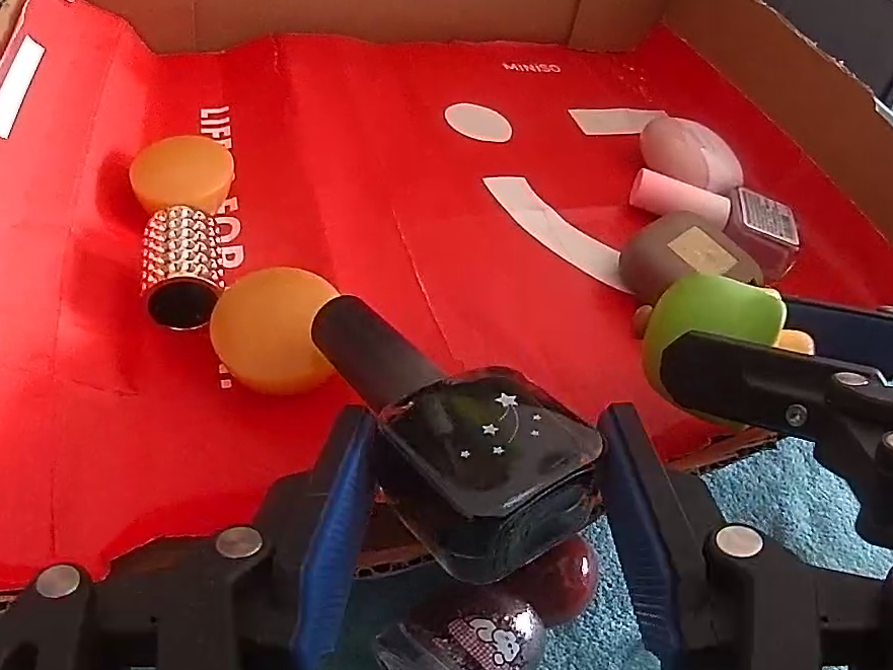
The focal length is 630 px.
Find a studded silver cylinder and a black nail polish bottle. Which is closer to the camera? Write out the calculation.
Studded silver cylinder: at (176, 248), depth: about 16.2 cm
Black nail polish bottle: at (487, 463), depth: about 10.1 cm
Compare the depths: 10.1 < 16.2
Answer: black nail polish bottle
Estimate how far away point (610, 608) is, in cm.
14.3
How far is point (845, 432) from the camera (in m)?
0.100
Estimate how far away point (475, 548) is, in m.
0.093
